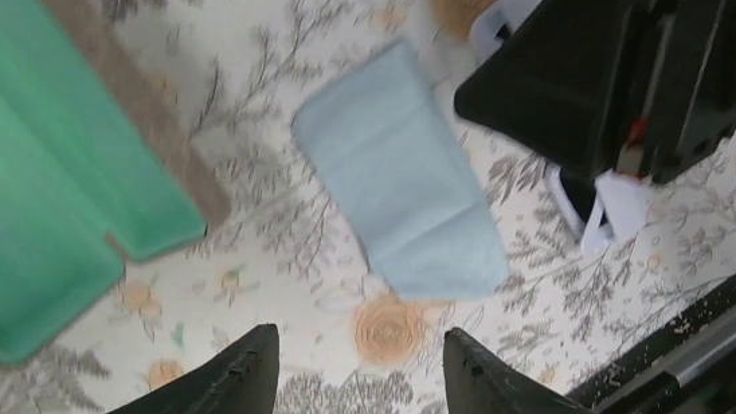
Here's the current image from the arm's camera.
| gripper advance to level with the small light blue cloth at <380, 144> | 13.1 cm |
